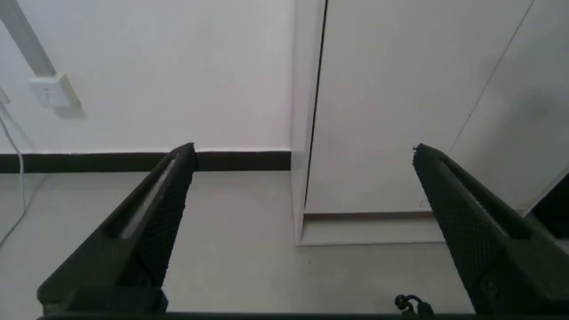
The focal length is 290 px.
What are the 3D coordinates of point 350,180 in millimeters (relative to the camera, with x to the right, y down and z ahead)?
(111, 28, 471)

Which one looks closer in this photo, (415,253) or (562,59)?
(562,59)

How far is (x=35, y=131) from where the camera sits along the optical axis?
643 mm

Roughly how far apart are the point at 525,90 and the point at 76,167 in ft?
2.883

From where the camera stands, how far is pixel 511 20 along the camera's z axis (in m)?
0.312

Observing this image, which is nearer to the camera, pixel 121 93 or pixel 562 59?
pixel 562 59

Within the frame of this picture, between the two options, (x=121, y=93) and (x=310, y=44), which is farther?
(x=121, y=93)

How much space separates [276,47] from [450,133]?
33.7 cm

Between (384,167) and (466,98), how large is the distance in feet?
0.475

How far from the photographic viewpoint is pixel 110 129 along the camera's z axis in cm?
64.8

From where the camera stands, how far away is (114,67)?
0.560m

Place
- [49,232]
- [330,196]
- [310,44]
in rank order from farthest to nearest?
[49,232], [330,196], [310,44]

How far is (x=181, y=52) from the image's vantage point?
1.801 feet

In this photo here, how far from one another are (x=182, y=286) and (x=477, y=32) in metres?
0.591

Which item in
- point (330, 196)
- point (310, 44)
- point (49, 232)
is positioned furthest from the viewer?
point (49, 232)

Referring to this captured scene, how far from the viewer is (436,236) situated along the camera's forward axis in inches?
24.55

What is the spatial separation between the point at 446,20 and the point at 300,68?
0.194 metres

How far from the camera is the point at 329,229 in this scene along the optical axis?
0.617 meters

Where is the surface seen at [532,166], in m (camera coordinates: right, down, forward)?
(0.405, 0.005, 0.464)

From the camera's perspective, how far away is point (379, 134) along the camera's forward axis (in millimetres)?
408

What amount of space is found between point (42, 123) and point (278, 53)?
0.535m

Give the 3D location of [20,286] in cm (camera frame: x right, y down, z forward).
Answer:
(-48.5, 22.8, 53.8)

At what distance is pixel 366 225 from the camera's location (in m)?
0.627
